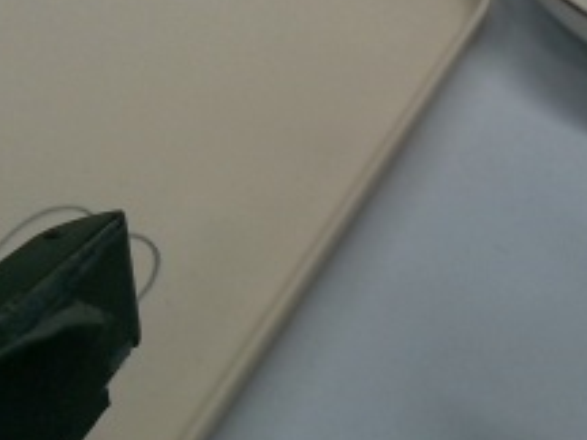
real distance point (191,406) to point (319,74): 11.7 cm.
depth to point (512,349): 14.5 cm.
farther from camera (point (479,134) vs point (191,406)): Point (479,134).
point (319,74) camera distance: 20.6 cm.
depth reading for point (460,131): 18.6 cm.
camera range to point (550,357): 14.2 cm.
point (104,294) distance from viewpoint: 8.2 cm.
